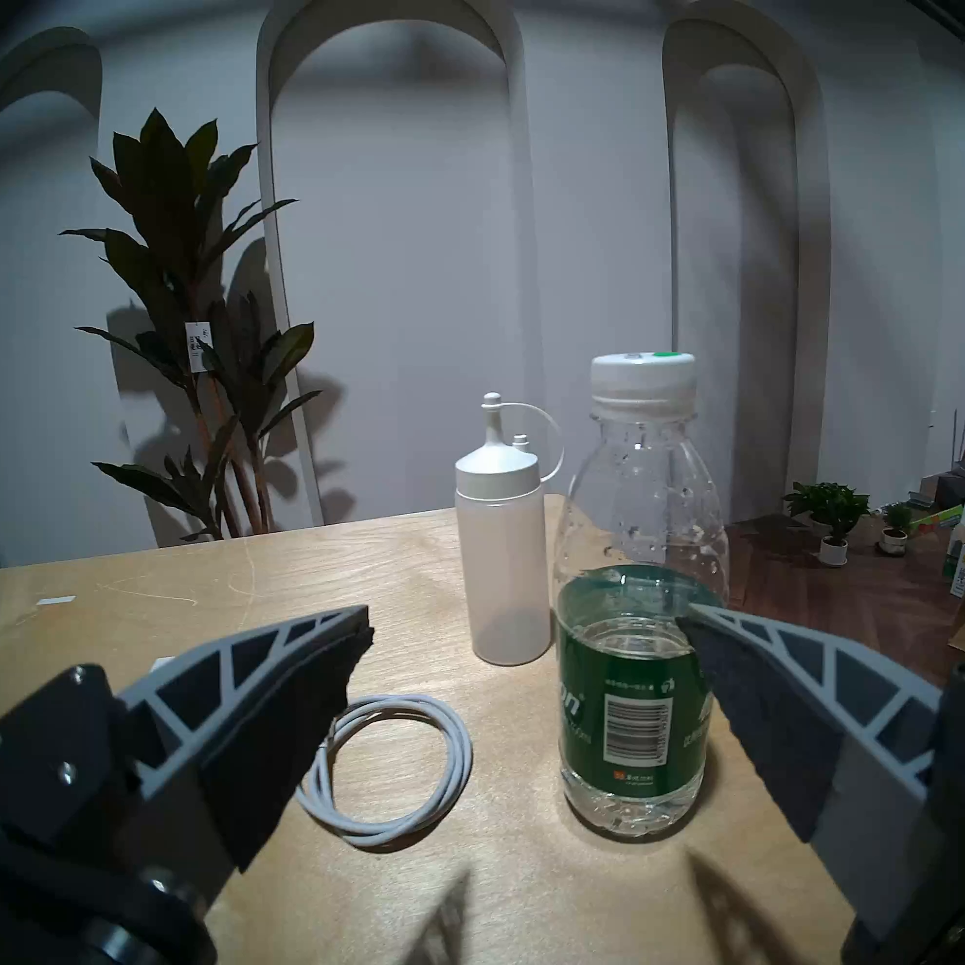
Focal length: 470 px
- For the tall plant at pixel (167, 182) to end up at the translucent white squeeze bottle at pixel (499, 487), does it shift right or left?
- right
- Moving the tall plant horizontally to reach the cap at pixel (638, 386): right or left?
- right
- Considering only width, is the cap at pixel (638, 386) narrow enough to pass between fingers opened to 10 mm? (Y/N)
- N
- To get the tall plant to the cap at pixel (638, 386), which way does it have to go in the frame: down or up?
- down
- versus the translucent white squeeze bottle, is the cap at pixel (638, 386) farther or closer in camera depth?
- closer
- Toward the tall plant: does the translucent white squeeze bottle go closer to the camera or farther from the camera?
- farther
